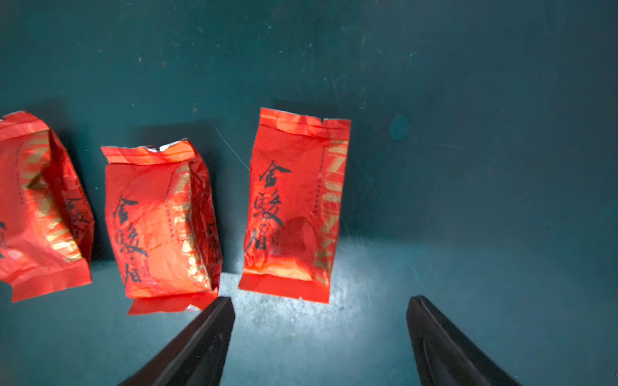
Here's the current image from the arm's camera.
**Question:** Please tell me the depth of the red tea bag near (159, 211) as seen from the camera. Use centimeters.
**Answer:** 12.2 centimeters.

**Question:** From the tips of the fingers, how far forward along the approach axis is the red sachet near (299, 157) (centimeters)?
**Answer:** 5.0 centimeters.

**Question:** Compared with the jaws, is the red tea bag near (159, 211) on the left or the right?
**Answer:** Left.

**Question:** how do i move the hand so it points straight at the red sachet near (299, 157), left/right and up/down
Use centimeters.
**Answer:** Left 1.0 centimeters / up 4.9 centimeters.

